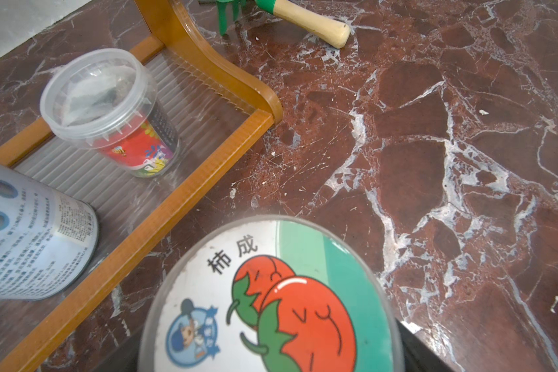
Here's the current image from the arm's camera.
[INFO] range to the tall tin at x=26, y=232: 5.1 in.
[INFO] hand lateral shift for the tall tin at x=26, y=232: Left by 5.6 in.
